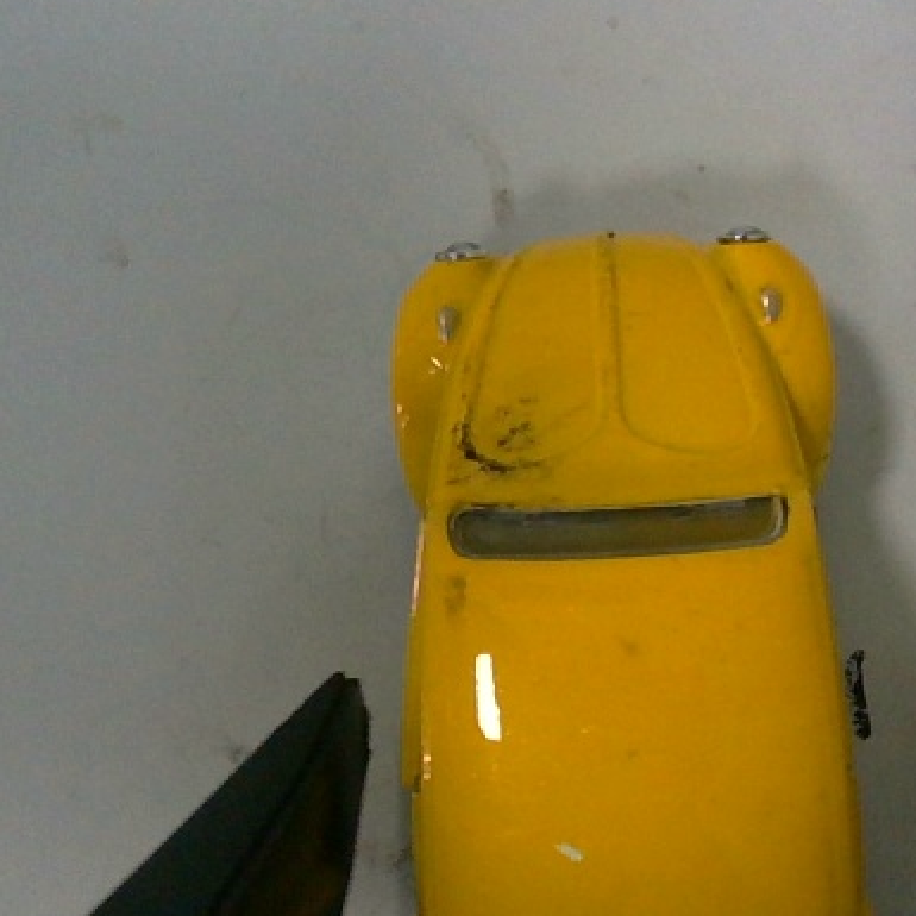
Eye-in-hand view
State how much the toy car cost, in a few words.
Can't tell from the photo.

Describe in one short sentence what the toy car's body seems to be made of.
It seems to be made of painted metal or hard plastic with a glossy finish.

Find how much the yellow beetle toy seen at <622, 579> is above or below the end effector axis, per the wrist camera. Use mm.
up by 19 millimeters

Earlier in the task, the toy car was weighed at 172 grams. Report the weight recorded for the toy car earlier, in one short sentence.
The toy car was weighed at 172 grams.

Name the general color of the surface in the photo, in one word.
Gray

